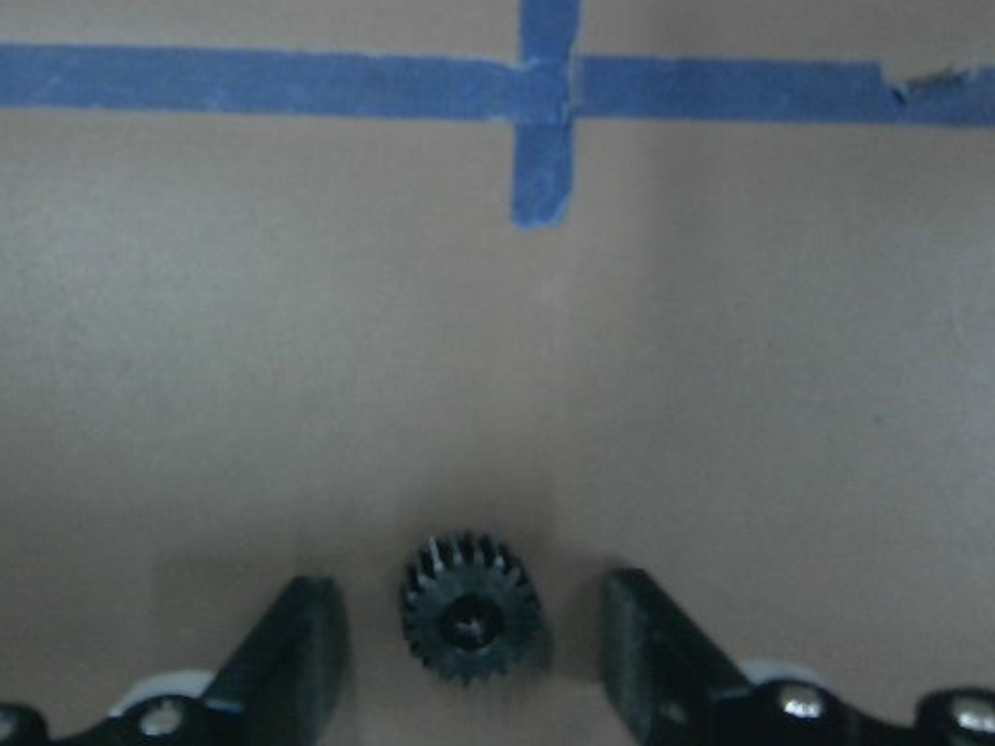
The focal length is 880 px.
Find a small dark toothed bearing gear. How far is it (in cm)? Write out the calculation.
Pixel: (469, 599)
Edges: (460, 535), (480, 679)
Apparent size = √((480 − 460)² + (679 − 535)²) = 145 px
True size ≈ 2.4 cm
Distance = focal length × true size ÷ apparent size = 880 × 2.4 ÷ 145 = 14.6 cm
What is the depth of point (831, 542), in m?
0.149
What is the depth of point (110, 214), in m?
0.139
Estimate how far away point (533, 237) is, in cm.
14.2
